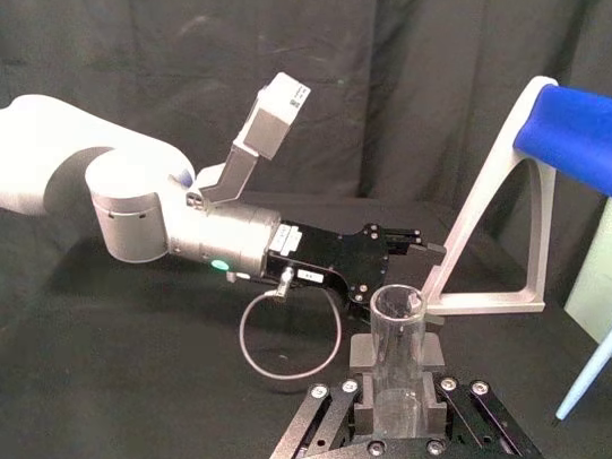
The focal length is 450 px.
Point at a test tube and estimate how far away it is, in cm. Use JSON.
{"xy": [396, 303], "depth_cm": 13.9}
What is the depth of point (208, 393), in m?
0.372
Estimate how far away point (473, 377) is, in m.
0.447
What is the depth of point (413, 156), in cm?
85.6
